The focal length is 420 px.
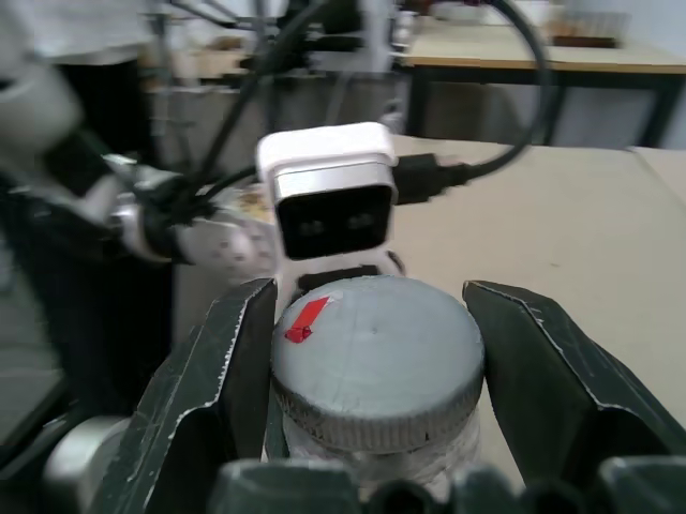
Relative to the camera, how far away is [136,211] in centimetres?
27.8

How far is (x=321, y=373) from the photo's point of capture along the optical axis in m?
0.081

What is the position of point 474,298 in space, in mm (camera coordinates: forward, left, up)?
(101, -33, -10)

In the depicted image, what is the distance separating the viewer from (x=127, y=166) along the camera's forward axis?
0.284 m

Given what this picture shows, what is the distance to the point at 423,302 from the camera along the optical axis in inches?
3.77

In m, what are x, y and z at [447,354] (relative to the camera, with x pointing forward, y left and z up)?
(0.083, -0.022, -0.019)

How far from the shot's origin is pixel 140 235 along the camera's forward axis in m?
0.285

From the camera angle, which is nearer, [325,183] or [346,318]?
[346,318]

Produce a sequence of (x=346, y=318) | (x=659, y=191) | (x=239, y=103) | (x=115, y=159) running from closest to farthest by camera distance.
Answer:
(x=346, y=318), (x=239, y=103), (x=115, y=159), (x=659, y=191)

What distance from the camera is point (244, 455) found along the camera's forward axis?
0.230 ft

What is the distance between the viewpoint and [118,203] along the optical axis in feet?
0.930

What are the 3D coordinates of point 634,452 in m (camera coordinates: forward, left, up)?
(0.060, -0.043, -0.028)

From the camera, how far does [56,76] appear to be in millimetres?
252

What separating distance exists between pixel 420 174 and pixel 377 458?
10.9 centimetres

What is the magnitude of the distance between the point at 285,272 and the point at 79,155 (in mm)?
191

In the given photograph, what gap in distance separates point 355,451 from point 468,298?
1.88 inches

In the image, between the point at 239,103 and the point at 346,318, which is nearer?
the point at 346,318

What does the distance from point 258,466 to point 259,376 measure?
0.026 m

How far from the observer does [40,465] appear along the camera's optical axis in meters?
0.339

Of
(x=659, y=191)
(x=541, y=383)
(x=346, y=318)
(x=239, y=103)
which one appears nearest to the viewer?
(x=541, y=383)

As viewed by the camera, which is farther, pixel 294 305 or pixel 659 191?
pixel 659 191

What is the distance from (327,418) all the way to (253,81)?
14.5cm
